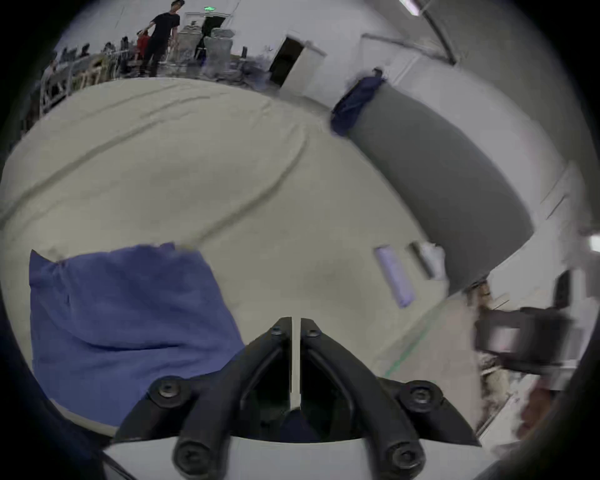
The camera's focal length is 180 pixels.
viewer distance to the spot at x=235, y=92 = 72.4 centimetres
viewer distance to the spot at x=384, y=216 = 57.1 centimetres
viewer distance to the spot at x=302, y=118 = 90.1 centimetres
viewer distance to the spot at x=215, y=271 = 21.1 centimetres
viewer distance to the spot at x=293, y=187 = 39.8 centimetres
viewer distance to the spot at x=429, y=178 = 65.8 centimetres
the spot at x=242, y=188 observed depth = 31.8 centimetres
